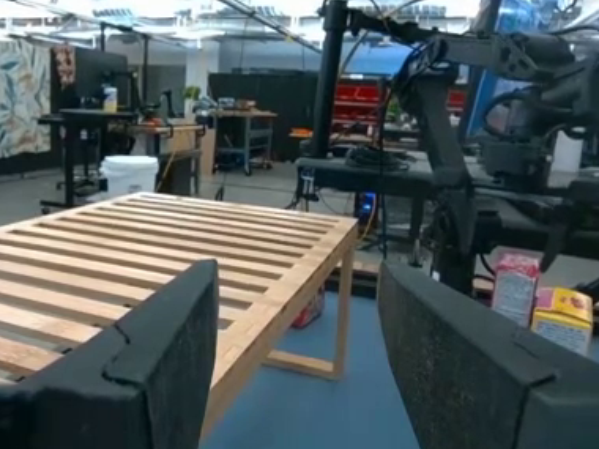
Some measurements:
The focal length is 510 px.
Should you shift left or right to be lined up with the box located at (561, 312)? -> Right.
Find the gripper-frame vertical offset from the pointing axis to the box located at (561, 312). -> 175 mm down.
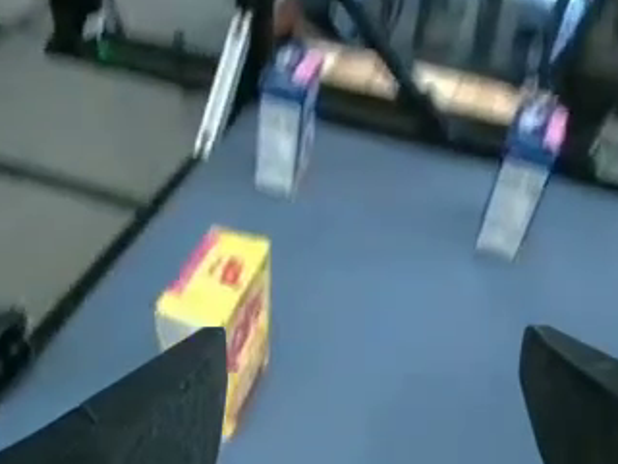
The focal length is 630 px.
Should you shift left or right to be lined up with the yellow box located at (215, 296)? -> Left.
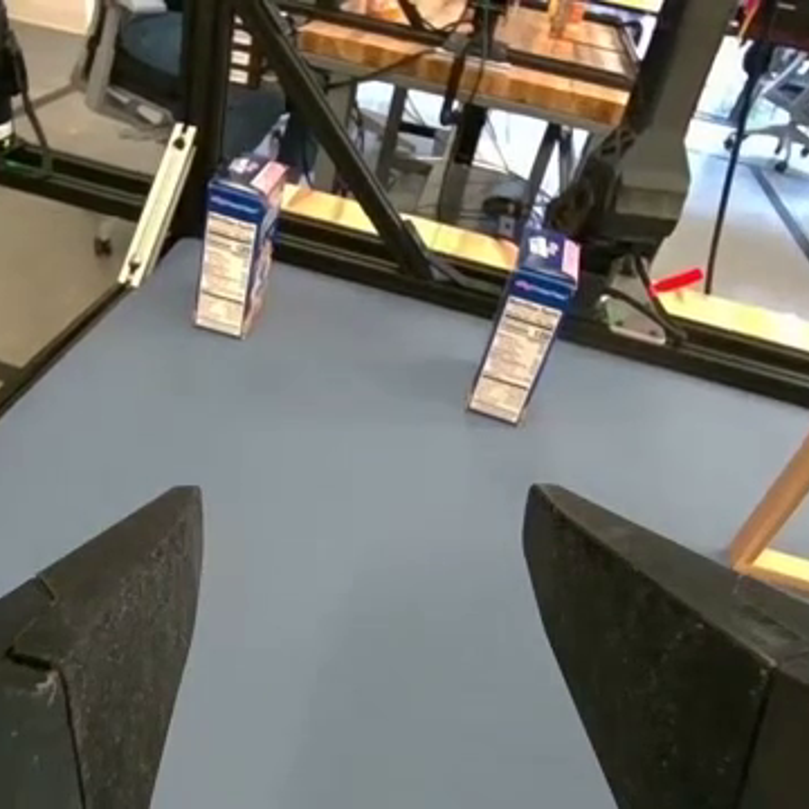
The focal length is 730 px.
Should you shift left or right to be lined up with the blue box located at (538, 295)? -> Right.
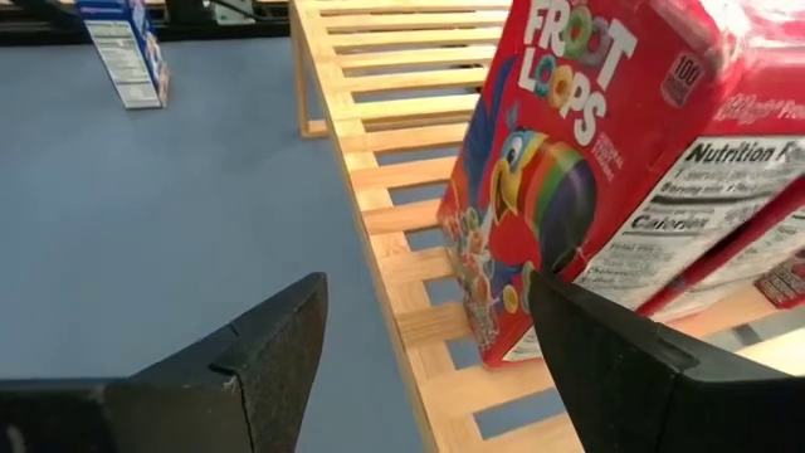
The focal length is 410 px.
Should you shift left or right to be lined up with the red cereal box located at (633, 146)? -> Right.
